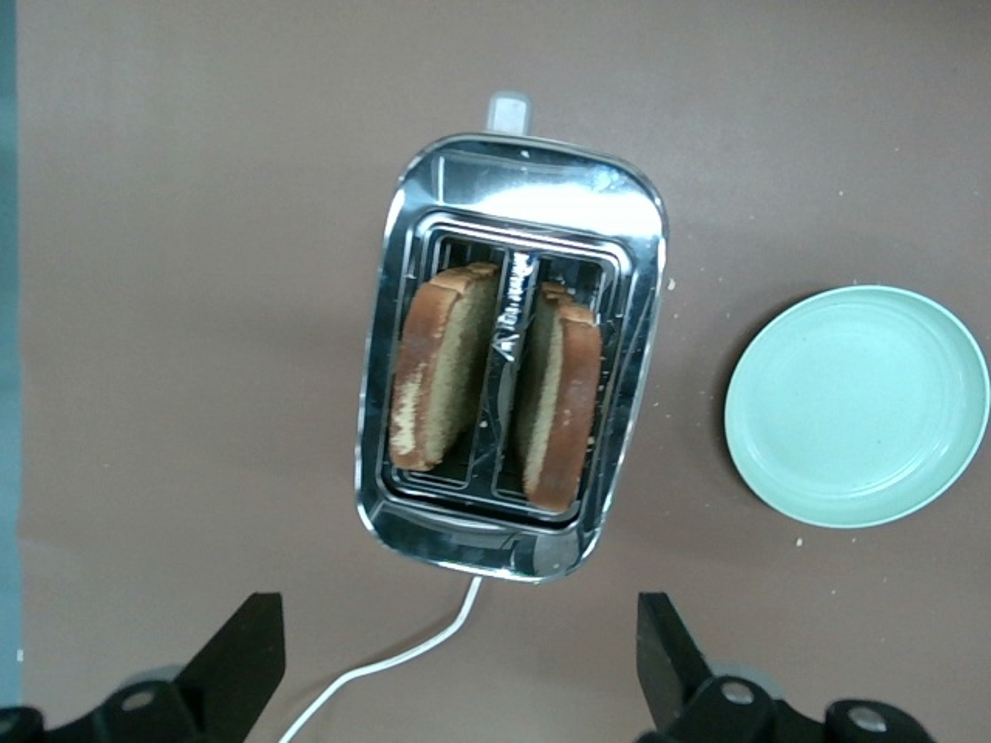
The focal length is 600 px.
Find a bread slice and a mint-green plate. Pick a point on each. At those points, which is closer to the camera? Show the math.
Bread slice: at (452, 310), depth ≈ 29.0 cm
Mint-green plate: at (858, 395), depth ≈ 48.2 cm
Compare the depths: 29.0 < 48.2
Closer to the camera: bread slice
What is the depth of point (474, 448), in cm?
33.9
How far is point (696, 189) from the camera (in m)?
0.467
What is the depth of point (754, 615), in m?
0.538
